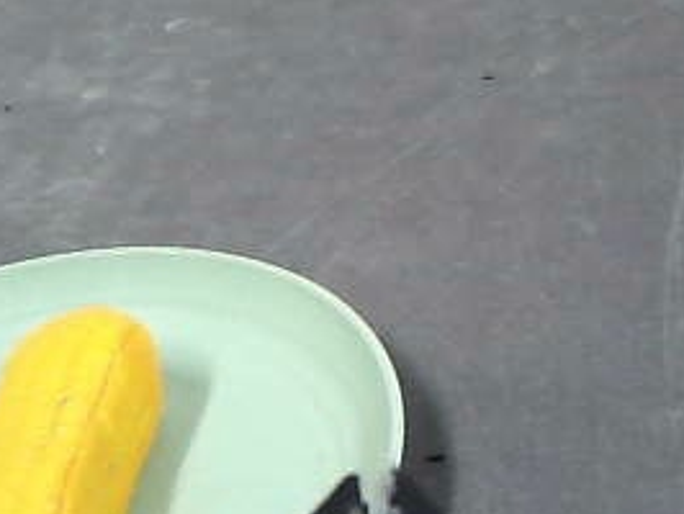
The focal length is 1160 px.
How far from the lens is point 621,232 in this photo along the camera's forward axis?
1.291ft

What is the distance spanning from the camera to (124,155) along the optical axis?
0.499 m

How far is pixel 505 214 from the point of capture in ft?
1.359

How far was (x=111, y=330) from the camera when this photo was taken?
1.039ft

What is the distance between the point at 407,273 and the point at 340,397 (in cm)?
8.1

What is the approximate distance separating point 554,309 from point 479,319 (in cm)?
2.4

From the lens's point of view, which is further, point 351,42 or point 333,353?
point 351,42

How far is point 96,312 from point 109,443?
47mm

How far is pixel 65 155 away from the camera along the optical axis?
50.7cm

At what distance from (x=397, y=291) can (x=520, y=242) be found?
0.049 metres

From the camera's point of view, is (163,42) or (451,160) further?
(163,42)

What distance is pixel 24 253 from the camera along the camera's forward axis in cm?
43.9

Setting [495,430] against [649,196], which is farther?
[649,196]

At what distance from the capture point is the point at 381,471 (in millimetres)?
275

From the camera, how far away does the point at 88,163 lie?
49.6cm

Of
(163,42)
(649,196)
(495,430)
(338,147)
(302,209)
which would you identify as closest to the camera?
(495,430)

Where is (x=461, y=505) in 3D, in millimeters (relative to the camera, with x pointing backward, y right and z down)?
(-297, 31, 64)

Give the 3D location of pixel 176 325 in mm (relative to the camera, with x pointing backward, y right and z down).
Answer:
(-365, -52, 21)

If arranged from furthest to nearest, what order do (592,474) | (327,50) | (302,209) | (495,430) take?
1. (327,50)
2. (302,209)
3. (495,430)
4. (592,474)

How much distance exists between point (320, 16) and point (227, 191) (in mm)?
180

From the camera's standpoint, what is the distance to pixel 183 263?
371 mm

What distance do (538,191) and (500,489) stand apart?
155mm

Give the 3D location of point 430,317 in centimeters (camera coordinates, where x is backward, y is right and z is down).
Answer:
(-36.9, 2.8, 1.9)
